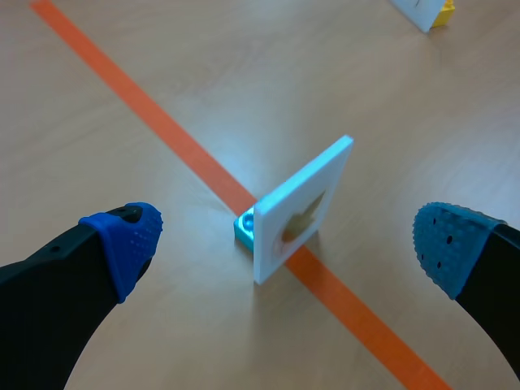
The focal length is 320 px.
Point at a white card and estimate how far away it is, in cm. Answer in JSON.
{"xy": [289, 214], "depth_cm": 15.8}
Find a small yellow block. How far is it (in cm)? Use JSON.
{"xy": [444, 14], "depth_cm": 33.4}
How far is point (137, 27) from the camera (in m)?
0.31
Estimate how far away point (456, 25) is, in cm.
34.5
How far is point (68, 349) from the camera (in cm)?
7.4
